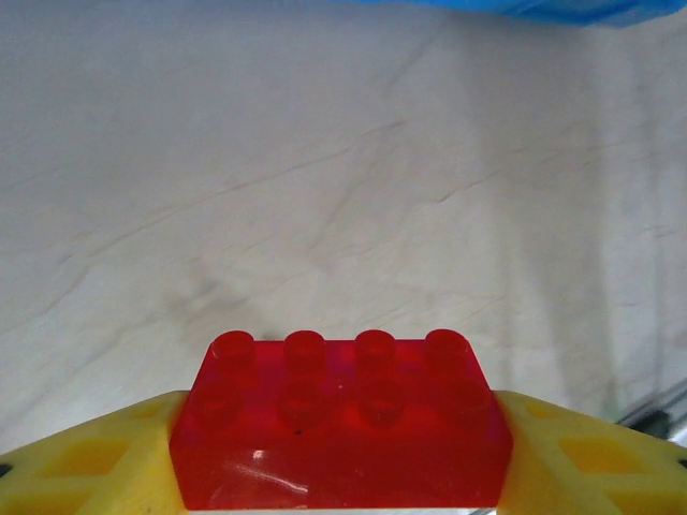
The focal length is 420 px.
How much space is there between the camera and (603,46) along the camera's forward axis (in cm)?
30.8

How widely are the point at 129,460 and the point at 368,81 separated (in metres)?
0.20

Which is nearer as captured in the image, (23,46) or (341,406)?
(341,406)

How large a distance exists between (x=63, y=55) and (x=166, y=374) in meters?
0.13

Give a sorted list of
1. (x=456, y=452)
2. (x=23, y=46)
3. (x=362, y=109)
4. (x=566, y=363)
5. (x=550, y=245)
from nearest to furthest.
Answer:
(x=456, y=452), (x=23, y=46), (x=362, y=109), (x=550, y=245), (x=566, y=363)

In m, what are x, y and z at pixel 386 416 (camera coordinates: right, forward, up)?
(0.009, 0.075, -0.028)

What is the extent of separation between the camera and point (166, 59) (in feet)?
0.56

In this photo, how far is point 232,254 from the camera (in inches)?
7.70

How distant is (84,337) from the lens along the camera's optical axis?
17.0 centimetres

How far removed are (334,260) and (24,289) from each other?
0.440ft

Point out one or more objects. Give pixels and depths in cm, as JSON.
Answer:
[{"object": "red brick", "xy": [338, 418], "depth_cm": 7.7}]

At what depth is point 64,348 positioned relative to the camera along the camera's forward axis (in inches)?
6.60

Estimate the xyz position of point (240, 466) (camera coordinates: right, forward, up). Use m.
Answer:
(-0.017, 0.072, -0.036)

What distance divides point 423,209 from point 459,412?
183 millimetres

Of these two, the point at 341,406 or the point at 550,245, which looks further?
the point at 550,245

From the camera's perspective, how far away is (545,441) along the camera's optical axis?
0.07 meters

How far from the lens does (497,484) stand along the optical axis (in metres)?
0.08

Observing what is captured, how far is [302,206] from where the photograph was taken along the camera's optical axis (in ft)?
0.69
